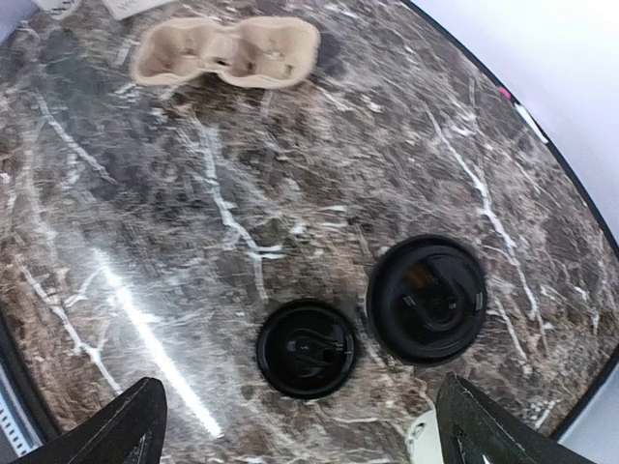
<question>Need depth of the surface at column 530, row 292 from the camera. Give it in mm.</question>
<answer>It's about 307 millimeters away.</answer>
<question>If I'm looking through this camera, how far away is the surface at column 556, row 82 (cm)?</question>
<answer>Approximately 29.6 centimeters.</answer>
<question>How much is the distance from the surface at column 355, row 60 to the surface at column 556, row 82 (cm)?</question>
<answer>~26.1 centimeters</answer>
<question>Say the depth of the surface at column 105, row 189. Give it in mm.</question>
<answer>That's 340 millimeters.</answer>
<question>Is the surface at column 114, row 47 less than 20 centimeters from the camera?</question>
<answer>no</answer>
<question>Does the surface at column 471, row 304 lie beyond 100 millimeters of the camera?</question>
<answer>yes</answer>
